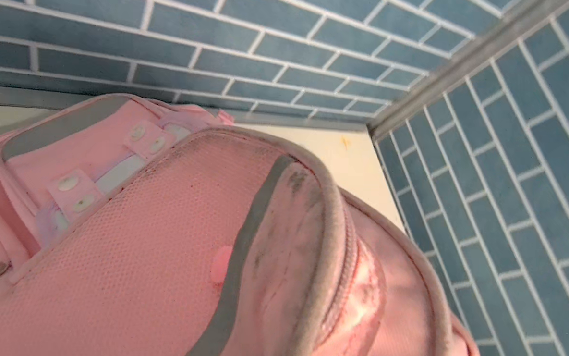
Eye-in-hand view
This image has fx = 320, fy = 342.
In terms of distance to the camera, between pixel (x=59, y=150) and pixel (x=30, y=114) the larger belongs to pixel (x=30, y=114).
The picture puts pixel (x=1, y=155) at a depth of twenty-six centimetres.
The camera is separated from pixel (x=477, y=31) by fifty-three centimetres.
